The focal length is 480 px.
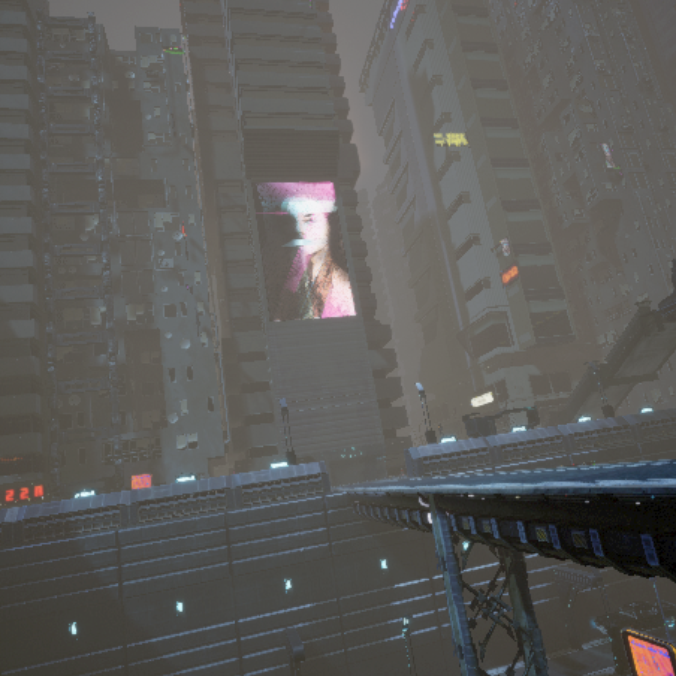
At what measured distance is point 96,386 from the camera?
41525mm

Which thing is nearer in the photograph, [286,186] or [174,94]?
[174,94]

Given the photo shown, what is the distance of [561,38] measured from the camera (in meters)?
73.0

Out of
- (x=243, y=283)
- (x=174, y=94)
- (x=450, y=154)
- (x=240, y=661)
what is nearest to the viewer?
(x=240, y=661)

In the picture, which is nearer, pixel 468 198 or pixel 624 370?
pixel 624 370

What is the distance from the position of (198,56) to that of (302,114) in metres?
16.4

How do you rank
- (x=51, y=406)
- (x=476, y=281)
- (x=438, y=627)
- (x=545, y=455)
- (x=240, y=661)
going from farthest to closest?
1. (x=476, y=281)
2. (x=51, y=406)
3. (x=545, y=455)
4. (x=438, y=627)
5. (x=240, y=661)

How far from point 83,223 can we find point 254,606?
119ft

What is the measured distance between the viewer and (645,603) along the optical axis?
97.9 feet

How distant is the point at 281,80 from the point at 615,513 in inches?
1952

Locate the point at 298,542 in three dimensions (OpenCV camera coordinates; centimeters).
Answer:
(-240, 1238, 2804)

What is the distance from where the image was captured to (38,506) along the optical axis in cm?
2655

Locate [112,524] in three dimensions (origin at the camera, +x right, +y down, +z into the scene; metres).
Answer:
(-13.00, 10.80, 26.77)

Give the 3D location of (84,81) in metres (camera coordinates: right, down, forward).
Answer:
(-24.97, -25.04, 48.86)

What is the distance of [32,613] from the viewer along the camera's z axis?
24103mm

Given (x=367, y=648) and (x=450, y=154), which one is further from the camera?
(x=450, y=154)

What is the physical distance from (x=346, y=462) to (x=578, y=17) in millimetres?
70268

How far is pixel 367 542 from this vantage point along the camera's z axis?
2890 centimetres

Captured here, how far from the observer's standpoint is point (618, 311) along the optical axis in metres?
66.7

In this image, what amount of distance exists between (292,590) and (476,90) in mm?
64597

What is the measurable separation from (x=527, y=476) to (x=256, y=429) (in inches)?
1239

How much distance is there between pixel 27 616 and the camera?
24.0m

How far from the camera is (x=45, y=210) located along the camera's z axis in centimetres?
4245
